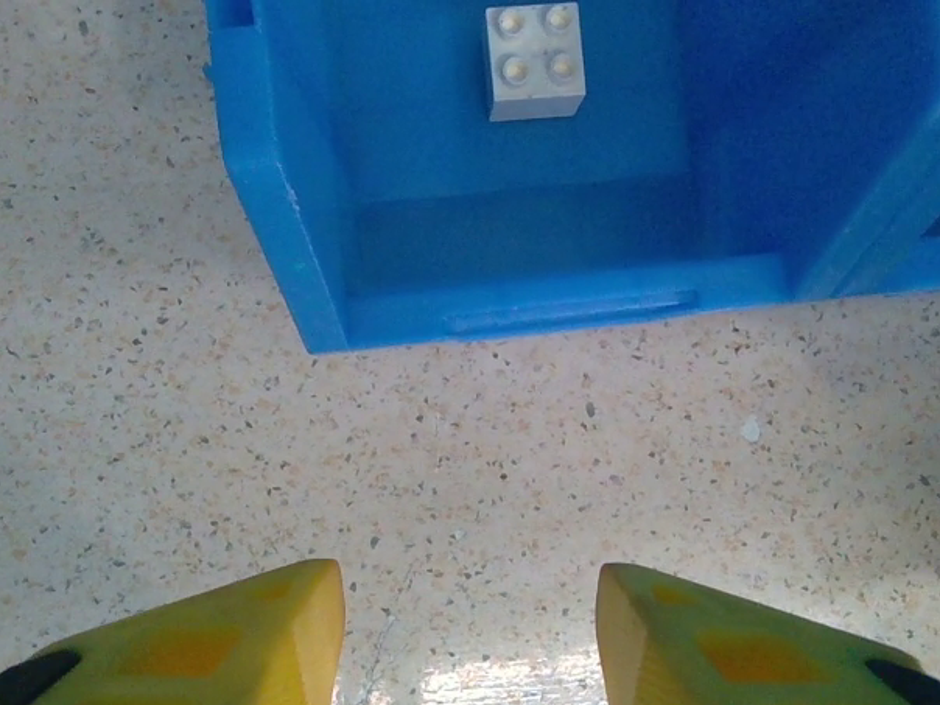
planar fingertip move to the cream brick: 2.1 cm to the right, 7.4 cm up.
Euclidean distance to the blue tray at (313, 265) from fingertips: 8.1 cm.
the cream brick distance along gripper axis: 16.1 cm.
